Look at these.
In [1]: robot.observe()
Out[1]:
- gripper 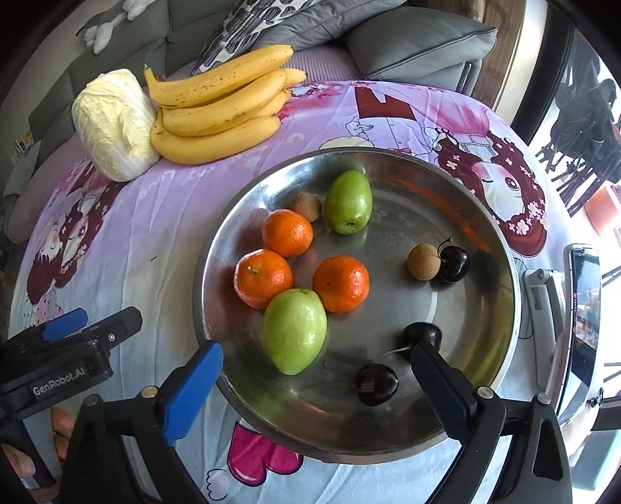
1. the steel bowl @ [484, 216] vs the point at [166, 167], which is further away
point at [166, 167]
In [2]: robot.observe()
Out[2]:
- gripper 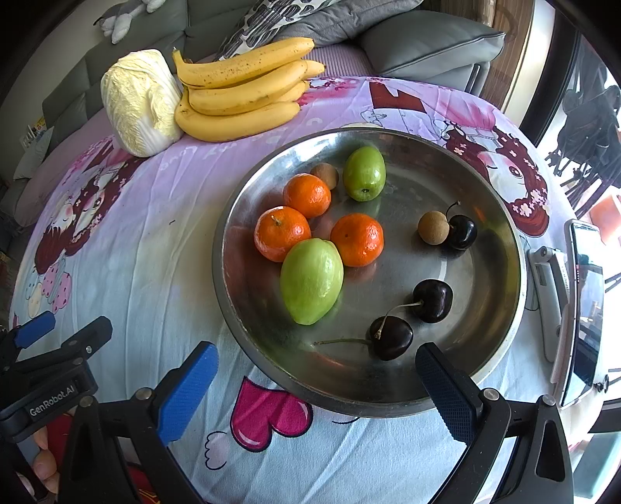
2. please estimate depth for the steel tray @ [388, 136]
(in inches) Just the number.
7.4
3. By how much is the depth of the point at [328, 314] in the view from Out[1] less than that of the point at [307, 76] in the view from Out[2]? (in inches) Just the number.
3.6
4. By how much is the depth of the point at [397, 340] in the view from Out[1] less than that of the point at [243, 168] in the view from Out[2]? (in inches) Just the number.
2.7
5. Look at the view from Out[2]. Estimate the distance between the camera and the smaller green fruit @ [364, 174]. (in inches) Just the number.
6.7
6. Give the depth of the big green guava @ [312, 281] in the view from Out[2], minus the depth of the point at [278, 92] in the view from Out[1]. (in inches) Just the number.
-3.4
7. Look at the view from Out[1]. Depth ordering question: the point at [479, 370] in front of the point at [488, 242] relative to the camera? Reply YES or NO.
YES.
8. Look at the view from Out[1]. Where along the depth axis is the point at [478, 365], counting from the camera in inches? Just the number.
4.9
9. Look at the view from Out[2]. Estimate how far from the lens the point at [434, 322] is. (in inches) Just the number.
5.5
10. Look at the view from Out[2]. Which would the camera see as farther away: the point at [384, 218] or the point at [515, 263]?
point at [384, 218]
